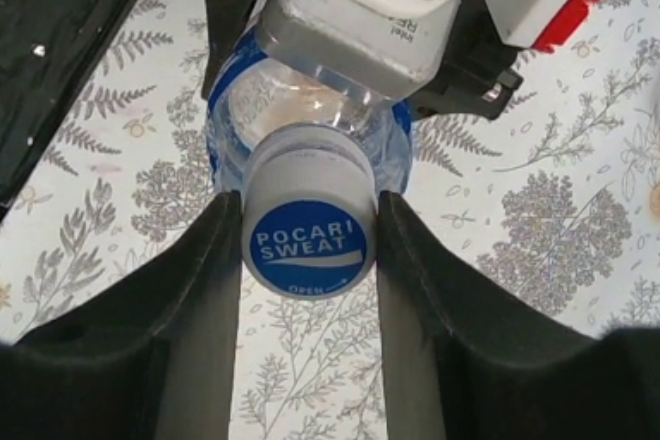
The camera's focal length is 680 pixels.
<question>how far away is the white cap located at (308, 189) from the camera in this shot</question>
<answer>0.137 meters</answer>
